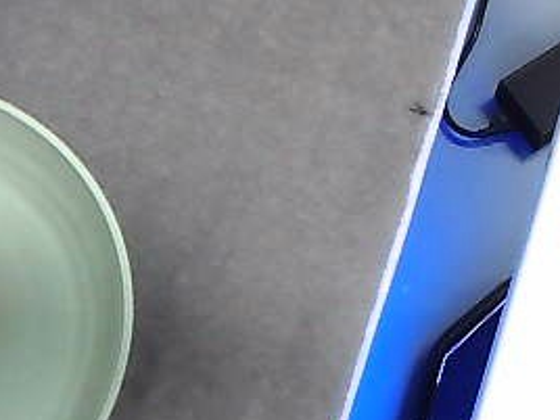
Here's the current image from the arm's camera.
Q1. Has the point at [521, 327] got more than 200 millimeters of space between it and the camera?
A1. Yes.

Q2. How far does the point at [210, 184] lie from the point of view of this shot? Reply in plain English.
A2. From the lens, the point at [210, 184] is about 403 millimeters away.

Q3. Work out how far the point at [347, 270] is from the camera's viewpoint. Reply in plain English.
A3. Relative to the camera, the point at [347, 270] sits at a depth of 389 millimeters.

Q4. What depth would a depth sensor at the camera report for the point at [84, 264]? Reply in plain English.
A4. In camera coordinates, the point at [84, 264] has a depth of 390 millimeters.

Q5. Tell me how far into the scene the point at [322, 147] sits, measured from the camera. Reply in plain English.
A5. The point at [322, 147] has a depth from the camera of 405 millimeters.

Q6. What's the camera depth reading for the point at [498, 383]? Reply in plain English.
A6. The estimated depth of the point at [498, 383] from the camera is 369 millimeters.

Q7. What's the distance to the point at [258, 124] from the camera position? Reply in plain English.
A7. Looking through the camera, the point at [258, 124] is about 409 millimeters away.

